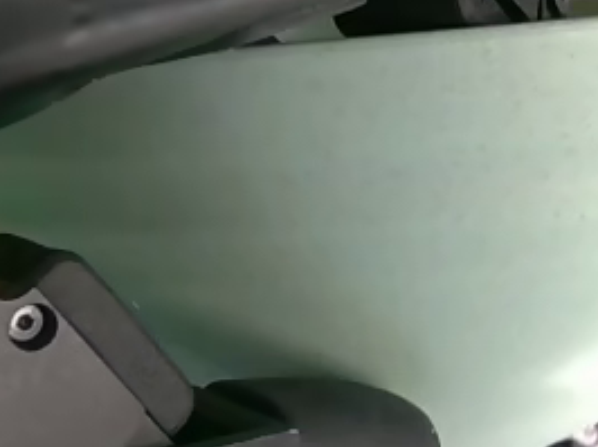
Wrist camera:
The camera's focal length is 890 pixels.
From the lens, the spot at pixel <491, 333> is about 10.0 cm away.
Between the spot at pixel <196, 266> and the spot at pixel <221, 412>, the distance is 1.7 cm.
Comparing how far the spot at pixel <77, 353> and the spot at pixel <88, 232> are from the camera, the farther is the spot at pixel <88, 232>.
The direct distance between the spot at pixel <558, 75> and the spot at pixel <77, 353> works out to 4.9 cm.
Looking through the camera, the spot at pixel <196, 266> is about 9.6 cm away.
The scene depth at the spot at pixel <221, 412> is 8.7 cm.
